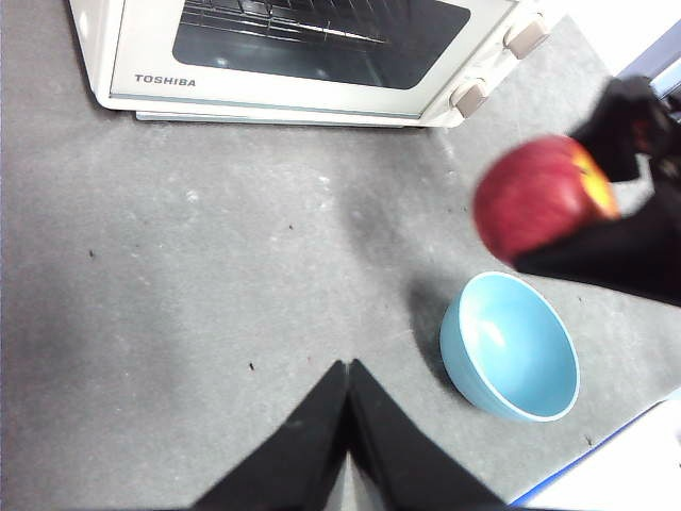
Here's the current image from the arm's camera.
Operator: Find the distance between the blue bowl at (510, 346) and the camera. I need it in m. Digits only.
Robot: 0.431
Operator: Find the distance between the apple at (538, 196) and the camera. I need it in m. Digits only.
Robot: 0.255
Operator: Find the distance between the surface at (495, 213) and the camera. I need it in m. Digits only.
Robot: 0.274
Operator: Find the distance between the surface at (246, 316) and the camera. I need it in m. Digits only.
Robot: 0.340
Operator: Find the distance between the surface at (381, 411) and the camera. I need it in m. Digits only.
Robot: 0.091
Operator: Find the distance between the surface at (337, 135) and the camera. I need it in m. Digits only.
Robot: 0.482
